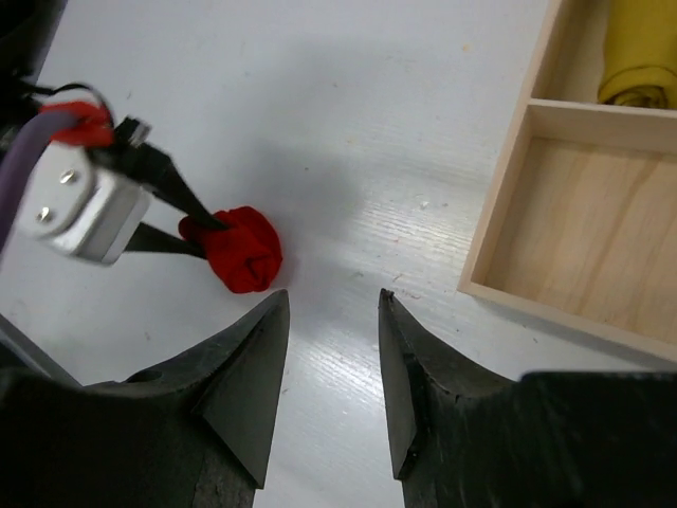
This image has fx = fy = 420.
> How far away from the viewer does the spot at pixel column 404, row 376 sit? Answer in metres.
About 0.08 m
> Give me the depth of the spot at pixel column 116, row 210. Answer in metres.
About 0.19 m
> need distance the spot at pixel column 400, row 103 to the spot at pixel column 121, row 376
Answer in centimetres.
About 36 cm
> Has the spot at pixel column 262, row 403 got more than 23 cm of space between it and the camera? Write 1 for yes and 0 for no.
0
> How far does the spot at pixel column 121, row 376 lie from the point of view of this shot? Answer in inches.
About 16 in
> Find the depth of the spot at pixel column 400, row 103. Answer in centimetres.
About 32 cm
